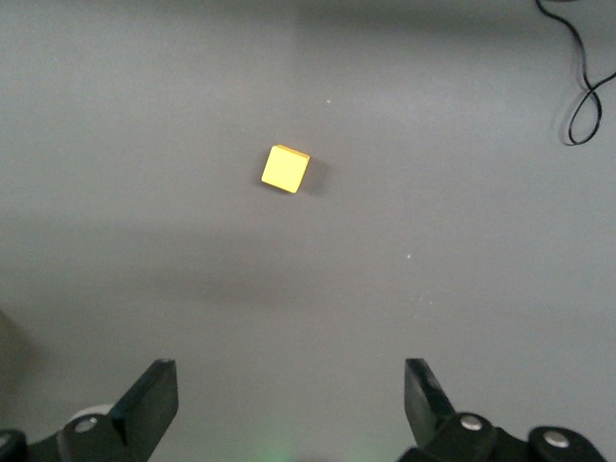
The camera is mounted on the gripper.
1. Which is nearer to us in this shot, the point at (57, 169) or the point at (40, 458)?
point at (40, 458)
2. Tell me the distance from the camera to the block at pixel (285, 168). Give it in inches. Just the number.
20.6
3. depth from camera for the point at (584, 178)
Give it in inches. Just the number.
21.8
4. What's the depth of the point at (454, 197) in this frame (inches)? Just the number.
22.5
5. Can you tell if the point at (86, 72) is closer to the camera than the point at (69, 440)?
No
